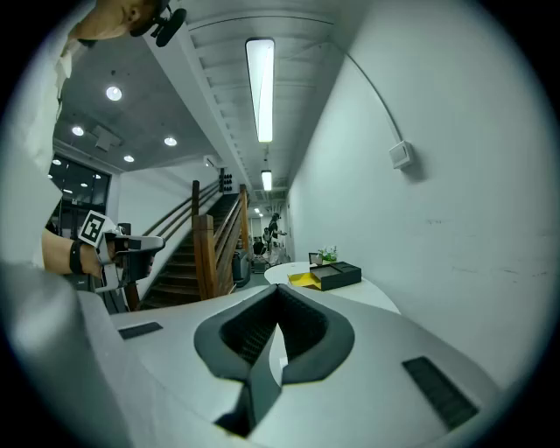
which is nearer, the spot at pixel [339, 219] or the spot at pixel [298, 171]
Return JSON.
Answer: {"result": "spot at pixel [339, 219]"}
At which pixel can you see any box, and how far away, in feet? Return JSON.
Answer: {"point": [338, 275], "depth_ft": 2.1}
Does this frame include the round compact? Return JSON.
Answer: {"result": false}
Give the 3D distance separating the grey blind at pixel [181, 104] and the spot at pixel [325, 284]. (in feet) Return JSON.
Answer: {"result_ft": null}
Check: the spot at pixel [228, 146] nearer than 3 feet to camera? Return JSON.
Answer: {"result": false}
